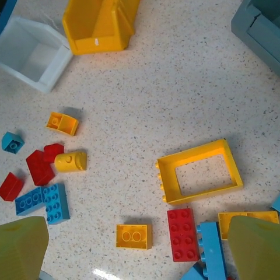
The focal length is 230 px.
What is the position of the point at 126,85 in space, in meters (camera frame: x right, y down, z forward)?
(-0.026, -0.101, 0.425)

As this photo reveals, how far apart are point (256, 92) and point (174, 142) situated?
13.7 centimetres

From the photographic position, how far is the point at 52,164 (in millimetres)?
434

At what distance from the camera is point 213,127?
13.33 inches

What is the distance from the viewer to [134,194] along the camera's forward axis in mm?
353

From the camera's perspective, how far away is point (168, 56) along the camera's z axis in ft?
1.34

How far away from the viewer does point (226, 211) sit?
29.9 centimetres

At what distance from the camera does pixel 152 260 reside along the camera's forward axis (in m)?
0.31

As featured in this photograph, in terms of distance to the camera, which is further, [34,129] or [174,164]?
[34,129]

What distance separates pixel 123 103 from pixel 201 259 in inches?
10.75

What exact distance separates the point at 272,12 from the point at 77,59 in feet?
1.21

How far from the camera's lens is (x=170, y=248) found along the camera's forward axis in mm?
310

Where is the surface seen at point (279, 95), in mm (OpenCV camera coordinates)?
(192, -61, 317)

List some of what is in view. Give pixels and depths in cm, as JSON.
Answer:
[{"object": "small yellow brick", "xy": [134, 236], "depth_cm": 31.4}]

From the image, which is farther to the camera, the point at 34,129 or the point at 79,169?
the point at 34,129

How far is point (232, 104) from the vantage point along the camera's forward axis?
1.109ft

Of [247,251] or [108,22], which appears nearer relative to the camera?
[247,251]

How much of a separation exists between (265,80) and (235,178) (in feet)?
0.51
